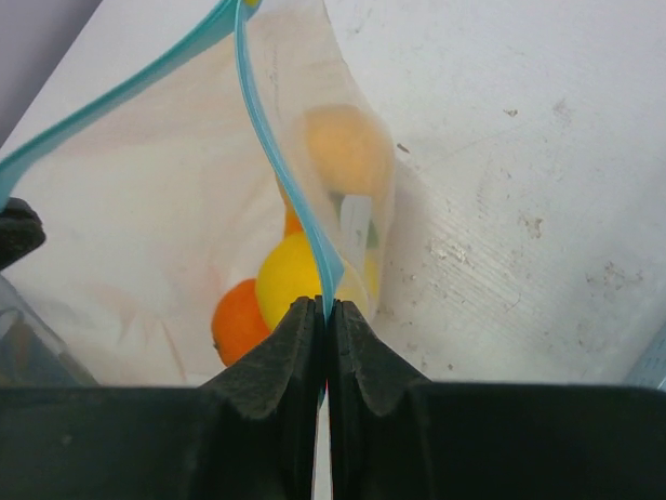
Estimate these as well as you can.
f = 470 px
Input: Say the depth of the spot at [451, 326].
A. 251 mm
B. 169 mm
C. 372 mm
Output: C. 372 mm
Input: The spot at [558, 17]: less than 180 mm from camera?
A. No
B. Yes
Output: A. No
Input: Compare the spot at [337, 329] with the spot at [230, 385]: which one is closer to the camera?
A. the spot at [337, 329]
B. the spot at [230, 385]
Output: B. the spot at [230, 385]
